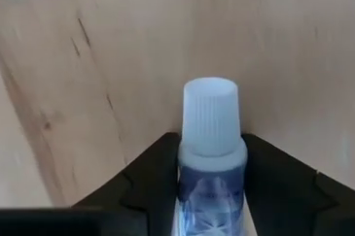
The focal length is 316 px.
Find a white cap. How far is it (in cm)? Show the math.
Pixel: (210, 116)
Edge pixels: (211, 78), (211, 155)
Size in the image = 155 - 78 = 77 px
Real size: about 2.2 cm
Distance from the camera = focal length * real size / size in the image = 316 * 2.2 / 77 = 9.0 cm
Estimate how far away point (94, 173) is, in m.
0.12
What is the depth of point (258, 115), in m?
0.11
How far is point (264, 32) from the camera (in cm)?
9.7
